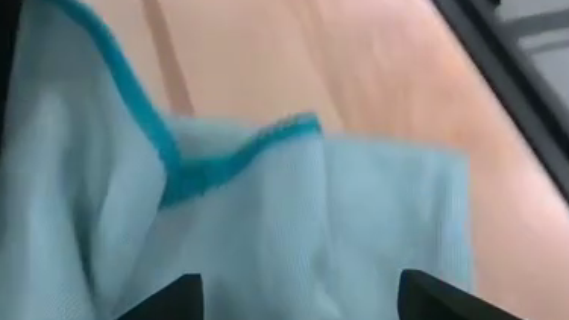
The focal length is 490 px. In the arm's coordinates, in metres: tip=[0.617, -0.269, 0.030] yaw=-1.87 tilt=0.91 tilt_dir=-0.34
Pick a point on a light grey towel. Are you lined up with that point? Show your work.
Light grey towel: pixel (264, 250)
Where the gripper would land if lowered straight down: (291, 316)
Gap right in the picture ≈ -0.007 m
Gap up in the picture ≈ 0.018 m
Picture right, in the arm's axes = (cos(yaw), sin(yaw)) = (cos(-1.87), sin(-1.87)) = (-0.295, -0.956)
Picture up, in the arm's axes = (-sin(yaw), cos(yaw)) = (0.956, -0.295)
Move = gap right * picture right + gap up * picture up = -0.007 * (-0.295, -0.956) + 0.018 * (0.956, -0.295) = (0.019, 0.001) m
Target = tip + move = (0.617, -0.269) + (0.019, 0.001) = (0.636, -0.268) m
Length of the move = sqrt(0.019^2 + 0.001^2) = 0.019 m
Lined up (within 0.02 m)? 0.019 < 0.02, so yes
